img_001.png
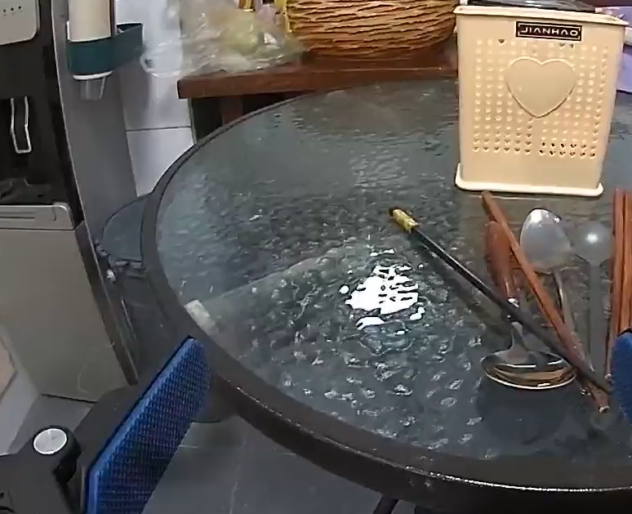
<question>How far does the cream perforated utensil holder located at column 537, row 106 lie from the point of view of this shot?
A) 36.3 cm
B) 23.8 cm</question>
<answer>A</answer>
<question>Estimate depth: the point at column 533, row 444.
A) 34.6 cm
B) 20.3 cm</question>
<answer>B</answer>
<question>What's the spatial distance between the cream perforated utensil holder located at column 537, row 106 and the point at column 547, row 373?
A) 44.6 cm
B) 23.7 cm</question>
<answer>B</answer>
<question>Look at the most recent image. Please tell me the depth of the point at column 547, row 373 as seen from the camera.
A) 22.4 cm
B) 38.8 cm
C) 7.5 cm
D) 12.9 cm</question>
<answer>A</answer>
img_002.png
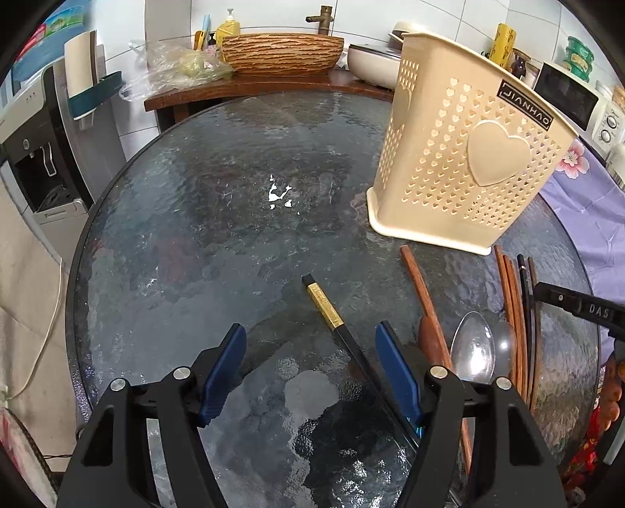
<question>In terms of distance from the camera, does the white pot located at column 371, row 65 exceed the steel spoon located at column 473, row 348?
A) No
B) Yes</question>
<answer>B</answer>
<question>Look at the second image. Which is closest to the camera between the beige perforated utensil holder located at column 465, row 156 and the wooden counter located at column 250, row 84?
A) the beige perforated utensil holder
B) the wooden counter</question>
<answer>A</answer>
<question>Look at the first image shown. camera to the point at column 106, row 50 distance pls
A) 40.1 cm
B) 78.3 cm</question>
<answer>B</answer>
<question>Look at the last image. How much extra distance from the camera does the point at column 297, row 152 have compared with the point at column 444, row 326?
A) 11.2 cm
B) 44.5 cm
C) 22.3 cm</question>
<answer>A</answer>
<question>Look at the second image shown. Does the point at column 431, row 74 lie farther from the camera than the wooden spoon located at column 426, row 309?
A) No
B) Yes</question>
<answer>A</answer>
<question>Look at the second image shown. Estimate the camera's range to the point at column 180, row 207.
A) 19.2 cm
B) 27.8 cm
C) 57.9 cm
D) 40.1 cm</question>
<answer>A</answer>
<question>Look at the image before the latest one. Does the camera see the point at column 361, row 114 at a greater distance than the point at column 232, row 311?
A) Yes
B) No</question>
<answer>A</answer>
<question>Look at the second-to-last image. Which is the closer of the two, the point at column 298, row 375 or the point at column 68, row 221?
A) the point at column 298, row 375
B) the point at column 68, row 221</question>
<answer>A</answer>
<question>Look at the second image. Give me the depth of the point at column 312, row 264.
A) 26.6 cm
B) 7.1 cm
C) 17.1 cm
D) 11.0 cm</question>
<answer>C</answer>
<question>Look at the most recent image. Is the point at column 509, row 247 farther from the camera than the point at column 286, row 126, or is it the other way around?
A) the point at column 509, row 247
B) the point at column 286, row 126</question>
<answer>B</answer>
